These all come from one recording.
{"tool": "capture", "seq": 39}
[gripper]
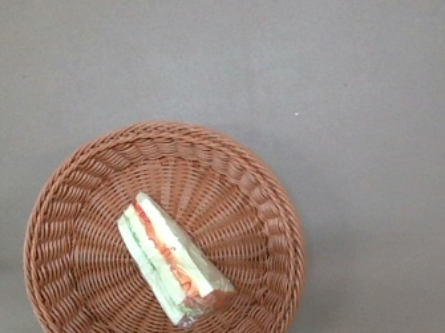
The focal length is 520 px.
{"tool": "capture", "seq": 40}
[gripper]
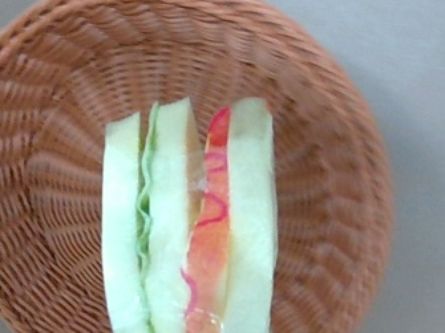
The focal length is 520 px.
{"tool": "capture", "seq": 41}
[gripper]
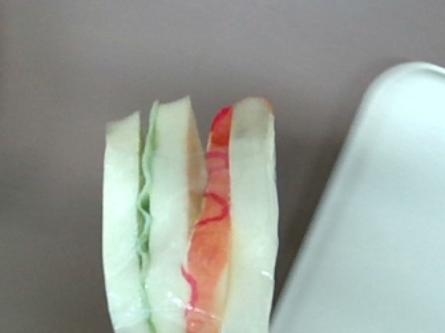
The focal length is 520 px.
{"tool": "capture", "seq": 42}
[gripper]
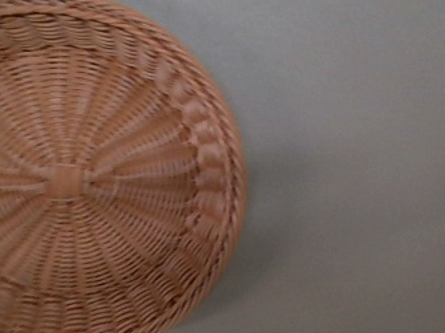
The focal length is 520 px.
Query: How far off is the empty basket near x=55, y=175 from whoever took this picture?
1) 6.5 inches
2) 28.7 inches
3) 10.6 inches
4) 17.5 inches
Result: 4) 17.5 inches
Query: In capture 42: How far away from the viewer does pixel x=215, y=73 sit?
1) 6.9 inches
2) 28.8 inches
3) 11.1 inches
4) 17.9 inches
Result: 4) 17.9 inches
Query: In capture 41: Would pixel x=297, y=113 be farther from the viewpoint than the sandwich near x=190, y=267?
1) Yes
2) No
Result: 1) Yes
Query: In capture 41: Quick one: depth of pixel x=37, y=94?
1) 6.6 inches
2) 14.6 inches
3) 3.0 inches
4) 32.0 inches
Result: 2) 14.6 inches
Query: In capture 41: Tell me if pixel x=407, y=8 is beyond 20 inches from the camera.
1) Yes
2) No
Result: 2) No
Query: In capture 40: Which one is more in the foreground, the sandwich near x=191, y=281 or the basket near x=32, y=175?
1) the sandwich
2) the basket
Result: 1) the sandwich
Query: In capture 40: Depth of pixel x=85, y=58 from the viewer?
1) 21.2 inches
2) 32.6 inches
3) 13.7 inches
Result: 3) 13.7 inches
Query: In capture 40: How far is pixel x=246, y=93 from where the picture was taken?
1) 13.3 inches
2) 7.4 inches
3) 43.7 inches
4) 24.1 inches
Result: 1) 13.3 inches
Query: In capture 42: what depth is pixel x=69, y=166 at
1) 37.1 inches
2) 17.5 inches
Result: 2) 17.5 inches
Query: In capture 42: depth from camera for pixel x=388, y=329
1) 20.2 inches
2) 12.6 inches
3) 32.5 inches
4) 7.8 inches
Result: 1) 20.2 inches
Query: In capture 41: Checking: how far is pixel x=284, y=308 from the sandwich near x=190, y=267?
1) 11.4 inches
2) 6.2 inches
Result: 1) 11.4 inches
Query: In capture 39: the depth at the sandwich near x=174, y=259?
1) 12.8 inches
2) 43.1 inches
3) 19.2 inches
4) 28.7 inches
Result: 3) 19.2 inches
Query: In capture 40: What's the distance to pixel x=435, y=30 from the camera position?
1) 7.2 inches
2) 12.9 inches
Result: 2) 12.9 inches
